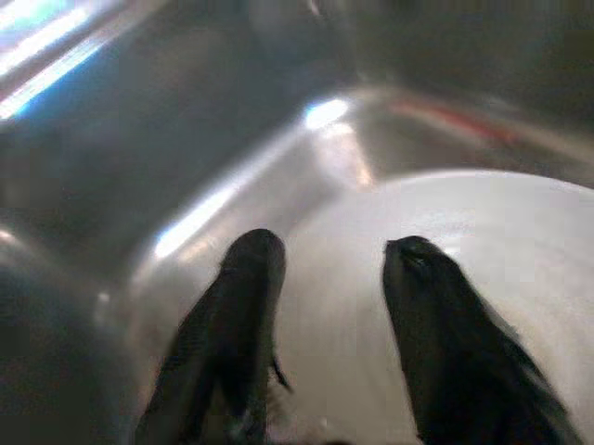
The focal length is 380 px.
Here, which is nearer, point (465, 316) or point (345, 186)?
point (465, 316)

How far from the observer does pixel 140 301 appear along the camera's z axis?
0.934 ft

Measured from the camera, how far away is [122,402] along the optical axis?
0.234 m

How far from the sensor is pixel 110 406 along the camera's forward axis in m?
0.228

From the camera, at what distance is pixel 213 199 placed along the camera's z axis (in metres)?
0.316

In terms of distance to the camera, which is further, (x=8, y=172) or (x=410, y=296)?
(x=8, y=172)

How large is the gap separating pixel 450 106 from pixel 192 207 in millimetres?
220

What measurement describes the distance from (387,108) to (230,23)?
143mm

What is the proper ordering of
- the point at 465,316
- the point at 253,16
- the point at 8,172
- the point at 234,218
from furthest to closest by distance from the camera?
the point at 234,218
the point at 253,16
the point at 8,172
the point at 465,316

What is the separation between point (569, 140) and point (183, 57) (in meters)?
0.253

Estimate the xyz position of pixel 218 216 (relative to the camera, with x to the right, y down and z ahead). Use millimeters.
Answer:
(-69, -7, 318)

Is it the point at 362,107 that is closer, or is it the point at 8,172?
the point at 8,172

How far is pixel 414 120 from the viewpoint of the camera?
0.308 m

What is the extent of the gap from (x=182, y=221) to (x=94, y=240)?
0.067 metres

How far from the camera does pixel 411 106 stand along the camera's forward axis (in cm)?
31.0

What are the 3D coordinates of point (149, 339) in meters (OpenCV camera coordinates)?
(-0.108, 0.083, 0.270)

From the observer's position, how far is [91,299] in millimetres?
263

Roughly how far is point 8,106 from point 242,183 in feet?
0.538

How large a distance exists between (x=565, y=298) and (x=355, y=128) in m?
0.217

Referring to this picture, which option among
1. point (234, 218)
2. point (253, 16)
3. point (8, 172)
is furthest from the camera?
point (234, 218)

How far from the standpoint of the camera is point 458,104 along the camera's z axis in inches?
11.11

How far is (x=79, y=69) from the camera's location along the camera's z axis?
0.234 m

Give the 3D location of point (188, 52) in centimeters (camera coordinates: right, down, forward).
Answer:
(-7.7, -12.0, 25.8)
